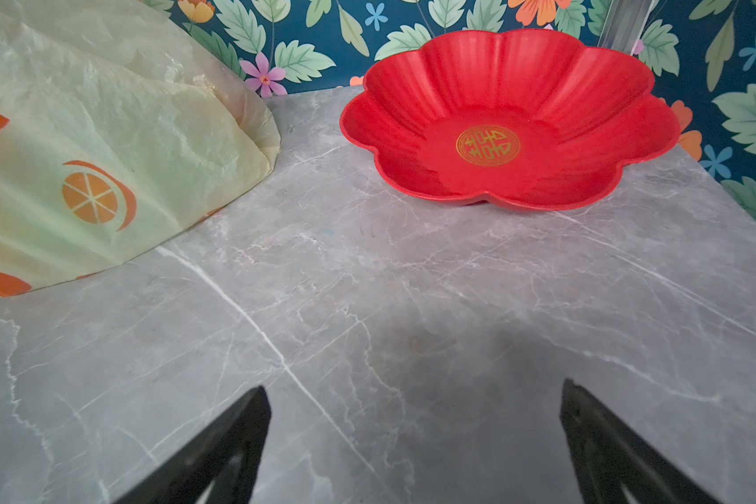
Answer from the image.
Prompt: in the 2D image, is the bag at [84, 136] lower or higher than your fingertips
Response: Higher.

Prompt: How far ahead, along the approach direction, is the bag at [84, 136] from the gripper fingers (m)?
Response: 0.128 m.

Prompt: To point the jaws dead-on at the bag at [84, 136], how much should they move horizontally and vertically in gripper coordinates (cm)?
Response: Left 19.9 cm, then up 5.5 cm.

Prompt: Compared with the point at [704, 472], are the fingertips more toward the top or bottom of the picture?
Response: Top.

